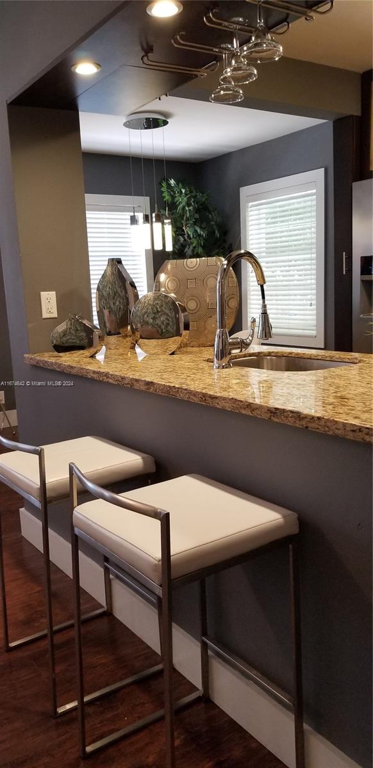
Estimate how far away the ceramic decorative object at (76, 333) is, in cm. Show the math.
Edge pixels: (51, 335), (101, 334)
Real span: about 21.8 cm
Apparent span = sqrt((101 - 51)^2 + (335 - 334)^2) = 50 px
Focal length: about 610 px
Distance = focal length * real span / apparent span = 610 * 21.8 / 50 = 266.0 cm
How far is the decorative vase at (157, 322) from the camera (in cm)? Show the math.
Edge pixels: (168, 294), (168, 352)
Real span: about 22.3 cm
Apparent span = 352 - 294 = 58 px
Distance = focal length * real span / apparent span = 610 * 22.3 / 58 = 234.5 cm
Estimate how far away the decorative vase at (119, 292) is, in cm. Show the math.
Edge pixels: (116, 257), (116, 335)
Real span: about 31.9 cm
Apparent span = 335 - 257 = 78 px
Distance = focal length * real span / apparent span = 610 * 31.9 / 78 = 249.5 cm
